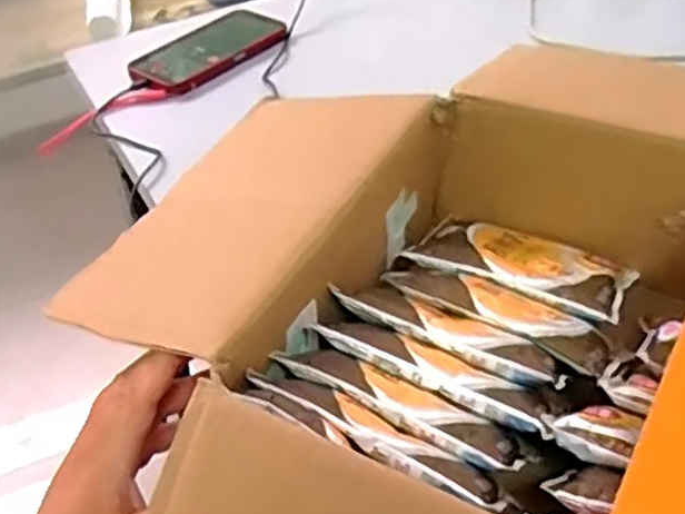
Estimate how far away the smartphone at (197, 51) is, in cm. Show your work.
Opposite edges: (145, 84), (274, 18)
True size parallel to the image plane ≈ 14.9 cm
Apparent size = √((274 − 145)² + (84 − 18)²) = 145 px
Focal length ≈ 790 px
Depth = focal length × true size / apparent size = 790 × 14.9 / 145 = 81.2 cm
